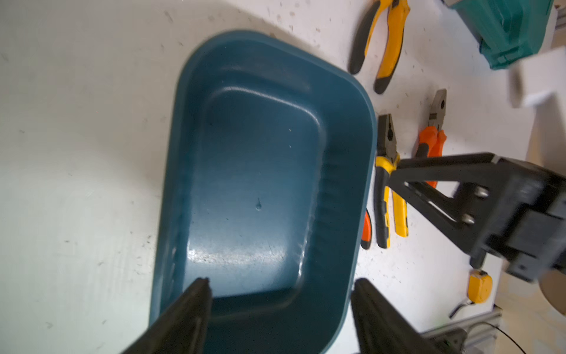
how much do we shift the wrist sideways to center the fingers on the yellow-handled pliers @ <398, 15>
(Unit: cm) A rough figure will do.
right by 14 centimeters
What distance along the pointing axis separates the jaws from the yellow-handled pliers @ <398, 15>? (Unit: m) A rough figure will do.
about 0.24 meters
